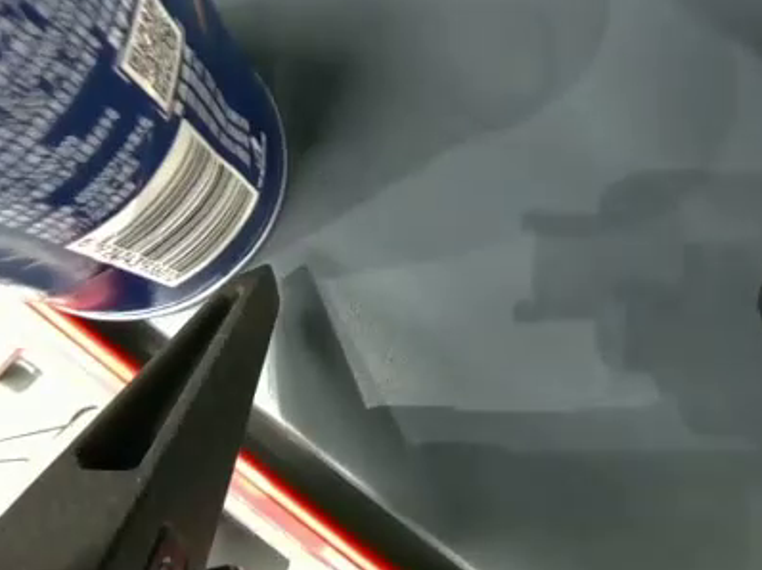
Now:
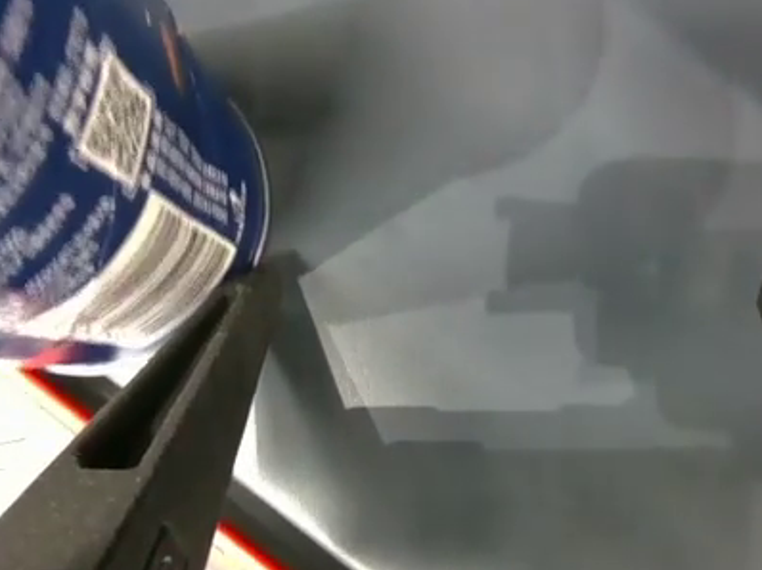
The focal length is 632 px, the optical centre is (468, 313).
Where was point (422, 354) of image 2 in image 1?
[448, 358]
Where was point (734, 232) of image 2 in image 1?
[751, 243]
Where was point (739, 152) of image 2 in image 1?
[756, 165]
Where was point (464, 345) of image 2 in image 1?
[488, 349]
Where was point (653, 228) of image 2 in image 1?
[672, 239]
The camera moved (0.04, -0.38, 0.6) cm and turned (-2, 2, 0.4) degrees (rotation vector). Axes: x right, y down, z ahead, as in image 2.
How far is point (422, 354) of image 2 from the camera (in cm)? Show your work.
In image 1: (448, 358)
Lens distortion: small
With the camera's turn undone = (448, 358) rotated by (2, -2, -0.4) degrees = (426, 336)
Parallax in y = 336 - 354 = -18 px
Pixels from centre = 336 - 313 = 23 px
Depth = (focal length * move down - pixels from centre * move ahead) / parallax = (632 * (-0.38) - 23 * 0.6) / (-18) = (-240.16 - 13.8) / (-18) = -253.96 / (-18) = 14.1 cm
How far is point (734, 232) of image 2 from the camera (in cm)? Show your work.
In image 1: (751, 243)
Lens distortion: small
With the camera's turn undone = (751, 243) rotated by (2, -2, -0.4) degrees = (726, 220)
Parallax in y = 220 - 232 = -12 px
Pixels from centre = 220 - 313 = -93 px
Depth = (focal length * move down - pixels from centre * move ahead) / parallax = (632 * (-0.38) - (-93) * 0.6) / (-12) = (-240.16 - (-55.8)) / (-12) = -184.36 / (-12) = 15.4 cm
